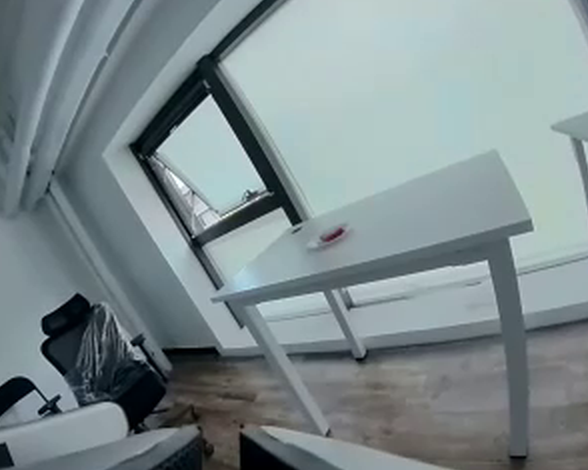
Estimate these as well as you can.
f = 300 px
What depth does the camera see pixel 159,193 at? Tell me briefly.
Close to 2.09 m.

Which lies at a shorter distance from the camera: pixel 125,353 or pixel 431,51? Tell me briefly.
I'd say pixel 431,51.

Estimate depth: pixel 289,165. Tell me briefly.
Looks like 1.70 m.

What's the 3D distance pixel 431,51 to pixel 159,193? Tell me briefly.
The distance is about 1.87 m.

